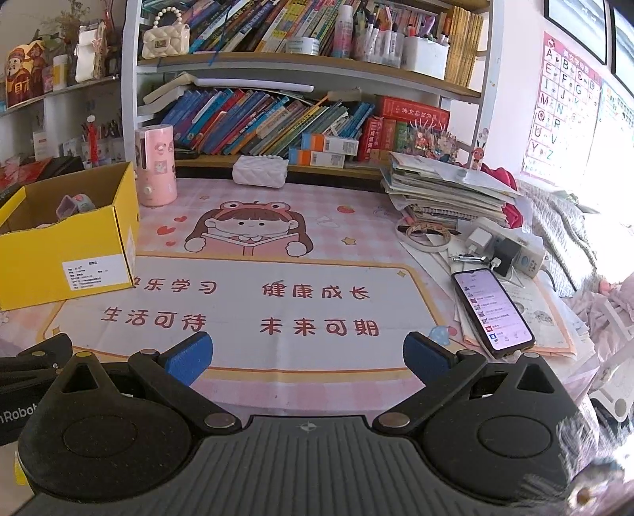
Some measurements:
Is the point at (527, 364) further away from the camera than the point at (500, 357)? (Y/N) N
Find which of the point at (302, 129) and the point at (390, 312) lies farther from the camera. That's the point at (302, 129).
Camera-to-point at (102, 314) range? About 0.292 meters from the camera.
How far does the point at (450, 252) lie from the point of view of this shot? Its depth is about 0.480 meters.
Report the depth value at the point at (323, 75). Maybe 0.726 meters.
